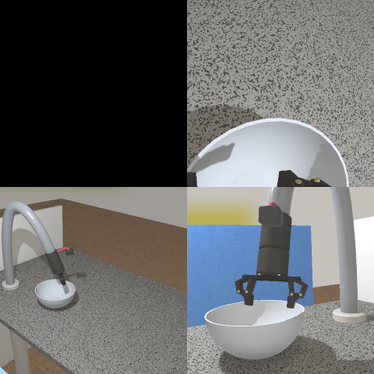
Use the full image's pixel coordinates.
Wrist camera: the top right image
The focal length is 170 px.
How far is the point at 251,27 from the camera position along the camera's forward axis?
0.274 metres

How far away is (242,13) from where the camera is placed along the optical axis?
0.277 m

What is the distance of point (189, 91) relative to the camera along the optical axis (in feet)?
0.689

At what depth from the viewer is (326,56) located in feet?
1.040

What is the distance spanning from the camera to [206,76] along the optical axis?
0.224 m

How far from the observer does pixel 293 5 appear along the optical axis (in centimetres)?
32.7
